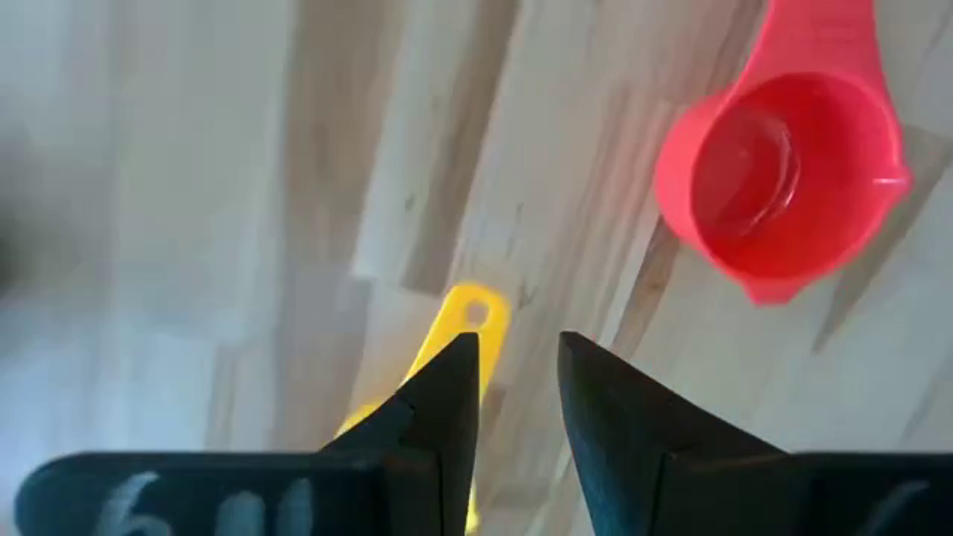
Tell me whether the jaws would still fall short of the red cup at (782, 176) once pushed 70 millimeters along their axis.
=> Yes
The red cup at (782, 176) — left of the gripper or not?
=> No
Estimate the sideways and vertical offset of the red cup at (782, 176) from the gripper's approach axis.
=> Right: 127 millimeters and up: 22 millimeters
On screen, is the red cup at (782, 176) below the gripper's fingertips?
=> No
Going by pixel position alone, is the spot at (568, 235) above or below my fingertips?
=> Above
